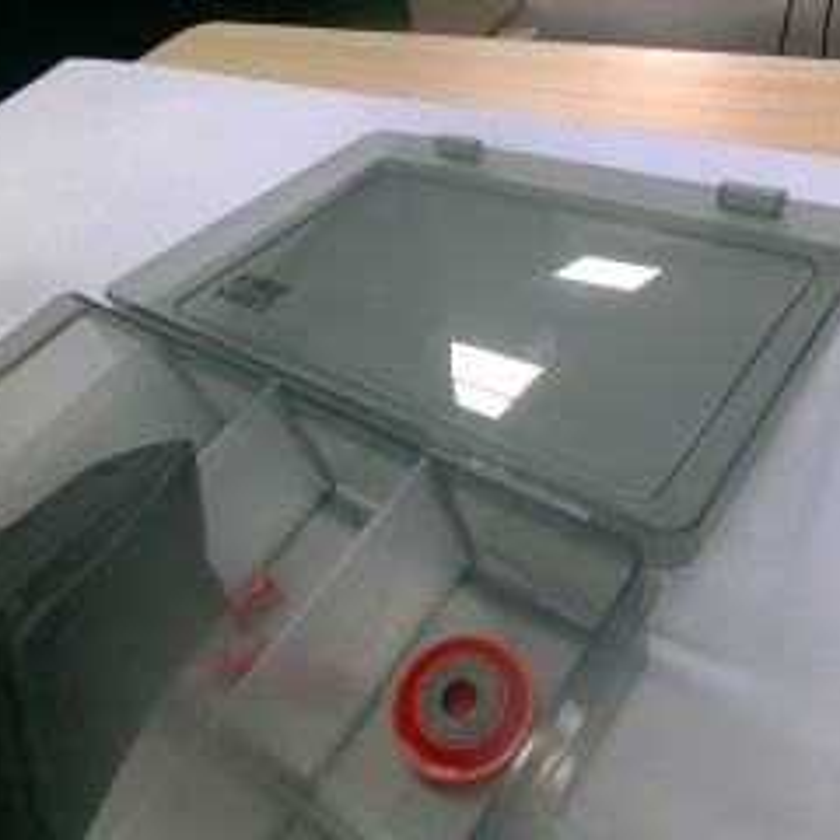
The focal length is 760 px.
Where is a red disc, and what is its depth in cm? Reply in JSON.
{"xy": [460, 701], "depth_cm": 15.5}
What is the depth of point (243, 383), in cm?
19.0
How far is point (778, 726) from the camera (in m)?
0.145
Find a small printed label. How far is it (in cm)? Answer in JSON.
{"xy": [250, 292], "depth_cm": 25.3}
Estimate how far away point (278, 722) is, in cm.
13.9
